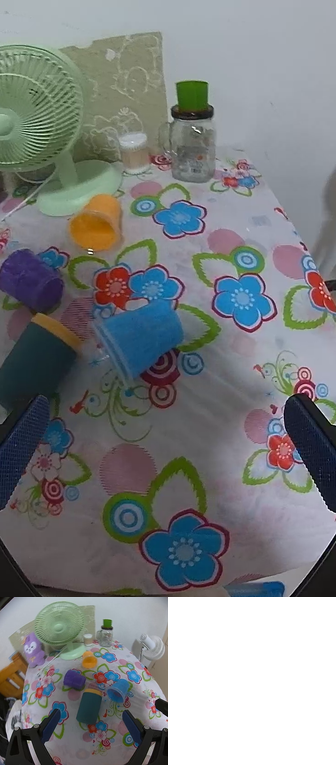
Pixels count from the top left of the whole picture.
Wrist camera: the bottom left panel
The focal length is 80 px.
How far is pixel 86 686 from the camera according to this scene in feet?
1.084

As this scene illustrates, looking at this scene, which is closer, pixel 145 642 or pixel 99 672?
pixel 99 672

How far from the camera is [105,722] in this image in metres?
0.239

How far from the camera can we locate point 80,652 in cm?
45.4

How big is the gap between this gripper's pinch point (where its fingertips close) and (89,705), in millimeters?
108

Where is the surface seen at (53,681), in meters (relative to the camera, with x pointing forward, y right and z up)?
(0.371, -0.151, 0.000)

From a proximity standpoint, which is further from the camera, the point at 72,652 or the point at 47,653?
the point at 47,653

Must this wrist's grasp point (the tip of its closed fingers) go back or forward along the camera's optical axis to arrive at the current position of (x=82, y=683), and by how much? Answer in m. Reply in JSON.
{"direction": "forward", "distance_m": 0.162}

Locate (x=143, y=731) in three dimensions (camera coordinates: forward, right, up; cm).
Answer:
(5.1, 6.0, -5.2)

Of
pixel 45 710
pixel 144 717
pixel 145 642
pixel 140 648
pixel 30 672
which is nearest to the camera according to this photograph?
pixel 144 717

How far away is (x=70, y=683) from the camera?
29.5 cm

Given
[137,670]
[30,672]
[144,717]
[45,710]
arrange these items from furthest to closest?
[30,672]
[137,670]
[45,710]
[144,717]

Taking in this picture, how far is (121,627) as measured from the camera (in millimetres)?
511

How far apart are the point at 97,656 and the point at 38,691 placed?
1.214ft

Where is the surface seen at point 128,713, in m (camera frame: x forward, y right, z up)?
(0.090, 0.062, -0.044)

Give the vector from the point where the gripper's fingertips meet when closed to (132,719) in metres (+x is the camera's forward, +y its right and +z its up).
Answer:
(-0.053, 0.047, -0.002)

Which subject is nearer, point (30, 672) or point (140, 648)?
point (30, 672)

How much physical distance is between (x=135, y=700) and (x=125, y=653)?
1.020ft

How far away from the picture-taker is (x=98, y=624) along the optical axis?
0.464 meters

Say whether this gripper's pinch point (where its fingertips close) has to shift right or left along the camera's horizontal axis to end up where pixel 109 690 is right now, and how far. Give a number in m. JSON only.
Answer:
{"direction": "right", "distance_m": 0.079}

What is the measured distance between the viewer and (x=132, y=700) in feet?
0.875

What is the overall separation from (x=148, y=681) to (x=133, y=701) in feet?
0.500

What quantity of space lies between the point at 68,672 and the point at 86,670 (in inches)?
4.46

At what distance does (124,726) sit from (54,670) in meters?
0.424

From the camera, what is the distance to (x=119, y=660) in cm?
40.1

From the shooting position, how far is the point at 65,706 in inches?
11.50

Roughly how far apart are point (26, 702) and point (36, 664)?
0.832ft
